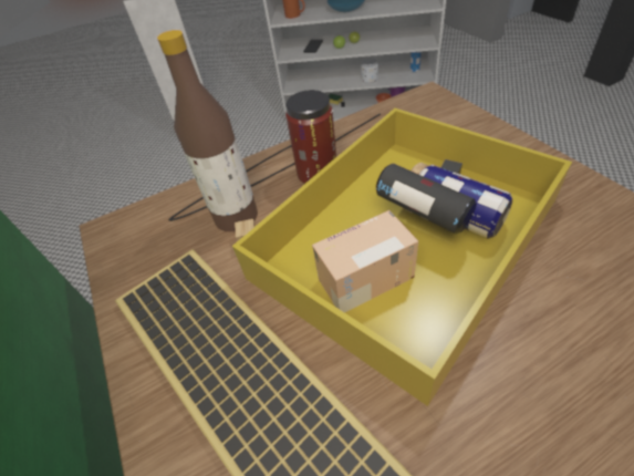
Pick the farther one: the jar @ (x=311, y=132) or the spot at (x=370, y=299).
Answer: the jar @ (x=311, y=132)
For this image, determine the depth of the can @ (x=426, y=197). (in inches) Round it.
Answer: 21 in
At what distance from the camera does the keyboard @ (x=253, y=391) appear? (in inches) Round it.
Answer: 18 in
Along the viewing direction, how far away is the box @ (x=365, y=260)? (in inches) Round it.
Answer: 19 in
